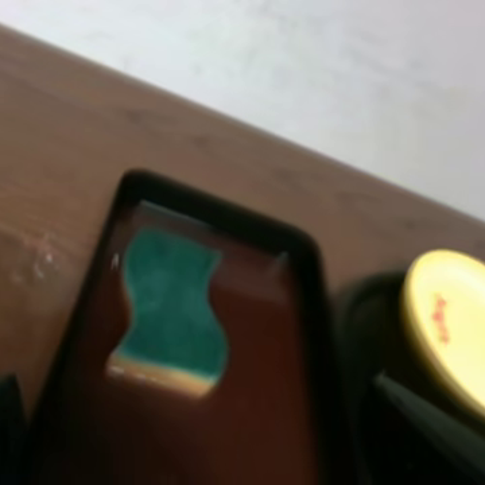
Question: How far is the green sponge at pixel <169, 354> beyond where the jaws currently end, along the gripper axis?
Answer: 13.8 cm more.

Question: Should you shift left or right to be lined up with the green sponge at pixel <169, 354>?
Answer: Left!

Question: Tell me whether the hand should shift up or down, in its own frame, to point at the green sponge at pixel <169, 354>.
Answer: It's down in the gripper's frame.

